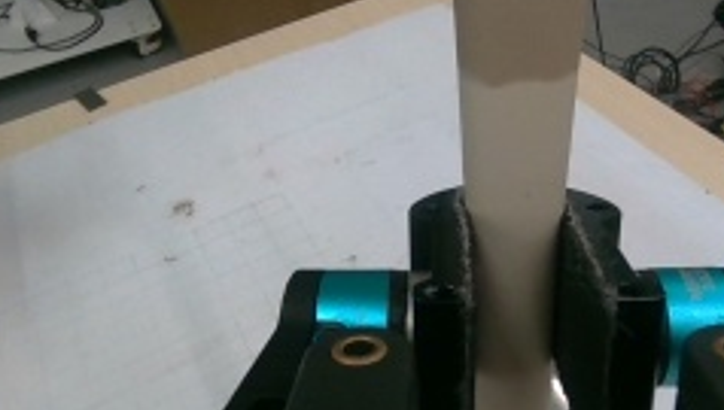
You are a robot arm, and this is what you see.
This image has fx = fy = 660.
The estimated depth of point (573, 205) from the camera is 9 cm.
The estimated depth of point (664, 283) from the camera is 8 cm.
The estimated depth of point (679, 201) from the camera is 45 cm.
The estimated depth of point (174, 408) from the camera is 41 cm.
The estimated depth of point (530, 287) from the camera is 9 cm.
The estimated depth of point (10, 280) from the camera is 52 cm.
